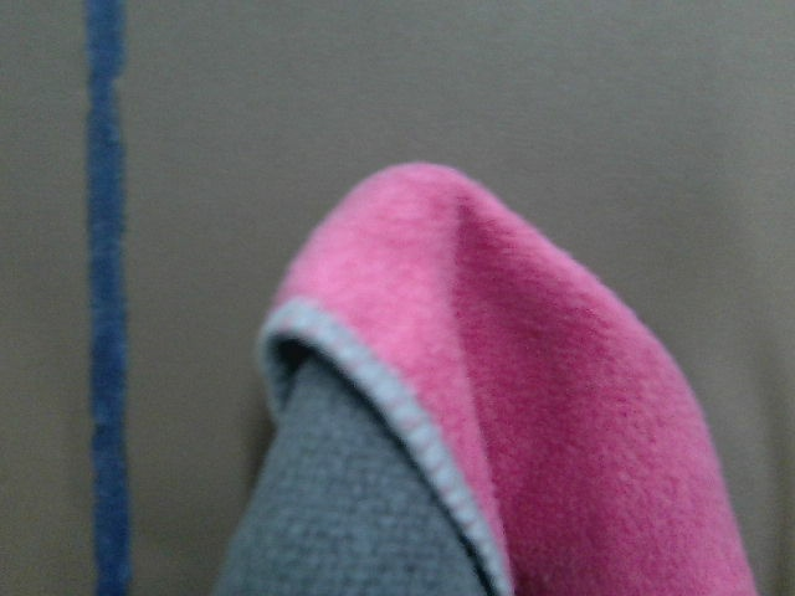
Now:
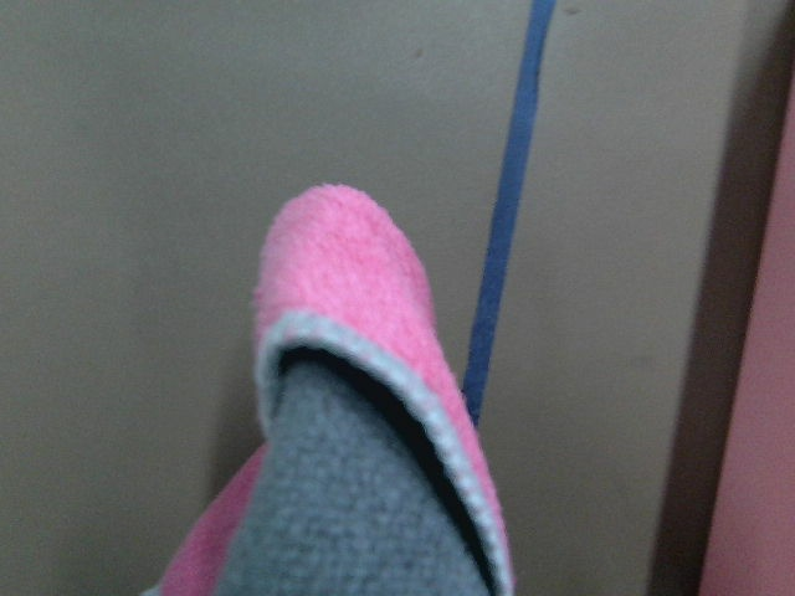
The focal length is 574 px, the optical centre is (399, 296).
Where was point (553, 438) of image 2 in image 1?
out of view
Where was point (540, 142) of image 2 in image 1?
out of view
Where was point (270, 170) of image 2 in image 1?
out of view
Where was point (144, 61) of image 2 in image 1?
out of view
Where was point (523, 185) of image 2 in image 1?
out of view
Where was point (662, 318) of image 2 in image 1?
out of view
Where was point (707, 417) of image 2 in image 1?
out of view
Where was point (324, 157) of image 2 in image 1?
out of view
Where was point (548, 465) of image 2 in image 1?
out of view
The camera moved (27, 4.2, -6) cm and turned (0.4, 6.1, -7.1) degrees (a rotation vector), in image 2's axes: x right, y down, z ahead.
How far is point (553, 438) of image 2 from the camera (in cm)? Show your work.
Match in image 1: out of view, so can't triangulate
Depth ≈ 24.5 cm
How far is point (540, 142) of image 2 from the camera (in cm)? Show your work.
Match in image 1: out of view, so can't triangulate
Depth ≈ 23.3 cm
